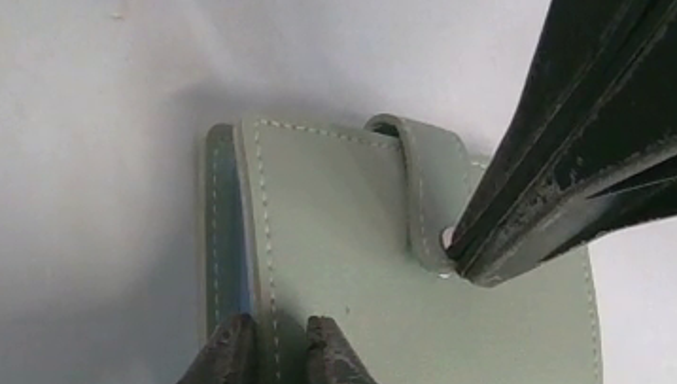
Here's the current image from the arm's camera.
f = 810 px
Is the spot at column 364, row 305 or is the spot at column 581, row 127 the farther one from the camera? That's the spot at column 364, row 305.
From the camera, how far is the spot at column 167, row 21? The spot at column 167, row 21 sits about 16.9 cm away.
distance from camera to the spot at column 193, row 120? Somewhere near 16.8 cm.
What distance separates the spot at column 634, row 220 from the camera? The depth is 15.8 cm.
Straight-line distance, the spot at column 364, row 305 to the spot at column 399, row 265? 1.3 cm
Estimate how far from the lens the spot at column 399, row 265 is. The depth is 17.1 cm.
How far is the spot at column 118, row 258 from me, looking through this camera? The camera is 15.0 cm from the spot at column 118, row 258.
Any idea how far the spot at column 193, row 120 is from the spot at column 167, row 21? roughly 2.1 cm
